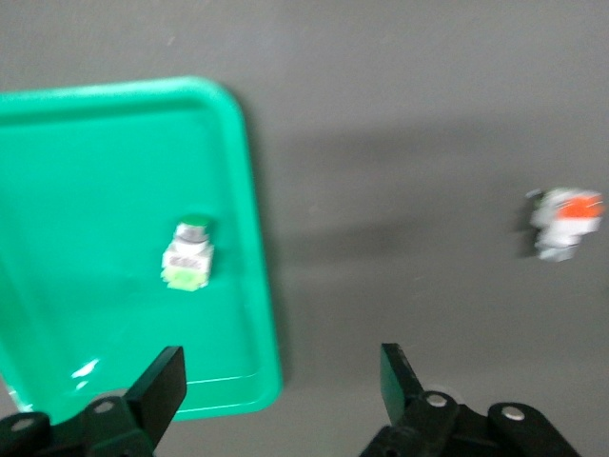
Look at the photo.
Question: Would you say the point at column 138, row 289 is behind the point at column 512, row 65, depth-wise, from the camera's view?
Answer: Yes.

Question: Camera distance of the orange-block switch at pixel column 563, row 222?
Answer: Around 32.8cm.

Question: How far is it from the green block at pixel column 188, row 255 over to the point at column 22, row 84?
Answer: Around 18.3cm.

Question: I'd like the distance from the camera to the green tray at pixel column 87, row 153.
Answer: Around 30.6cm.

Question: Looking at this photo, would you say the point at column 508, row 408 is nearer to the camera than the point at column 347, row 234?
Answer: Yes.

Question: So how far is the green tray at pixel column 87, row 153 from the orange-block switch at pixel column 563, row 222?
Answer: Around 41.9cm.

